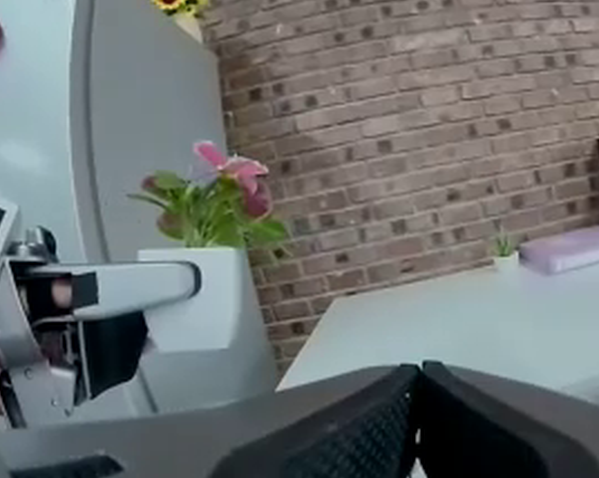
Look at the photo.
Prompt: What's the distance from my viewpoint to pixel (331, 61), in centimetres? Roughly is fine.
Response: about 93 cm

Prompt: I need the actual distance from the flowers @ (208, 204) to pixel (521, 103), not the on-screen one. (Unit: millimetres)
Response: about 948 mm

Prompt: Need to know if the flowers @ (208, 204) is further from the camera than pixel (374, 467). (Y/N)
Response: Y

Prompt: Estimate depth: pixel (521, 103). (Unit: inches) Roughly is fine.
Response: about 31 in

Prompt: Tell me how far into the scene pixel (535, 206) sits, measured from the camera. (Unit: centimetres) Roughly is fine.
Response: about 82 cm

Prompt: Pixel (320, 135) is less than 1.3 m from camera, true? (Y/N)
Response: Y

